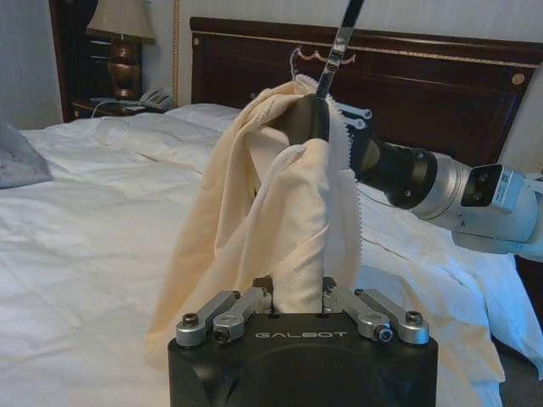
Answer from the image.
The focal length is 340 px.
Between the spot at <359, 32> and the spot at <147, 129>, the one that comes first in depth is the spot at <147, 129>.
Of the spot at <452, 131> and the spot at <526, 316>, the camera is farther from the spot at <452, 131>.
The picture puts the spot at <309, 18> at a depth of 6.1 feet.
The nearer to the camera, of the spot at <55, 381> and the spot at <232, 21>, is the spot at <55, 381>.
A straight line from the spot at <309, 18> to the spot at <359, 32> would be 1.1 feet long.
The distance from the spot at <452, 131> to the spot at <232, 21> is 4.7 feet.
